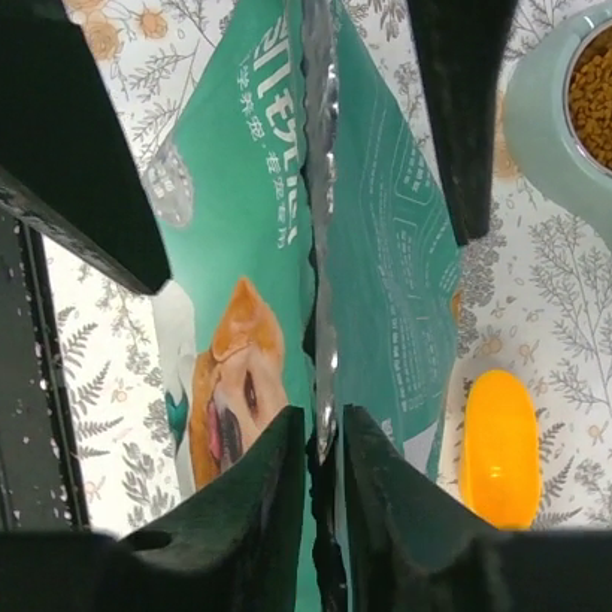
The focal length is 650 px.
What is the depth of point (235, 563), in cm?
6.3
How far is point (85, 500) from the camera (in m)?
0.483
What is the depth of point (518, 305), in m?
0.500
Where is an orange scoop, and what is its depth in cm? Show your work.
Pixel: (499, 473)
Edge pixels: (461, 450), (538, 450)
Apparent size = 538 − 461 = 77 px
Actual size ≈ 5.5 cm
Depth = focal length × actual size ÷ apparent size = 650 × 5.5 ÷ 77 = 46.4 cm
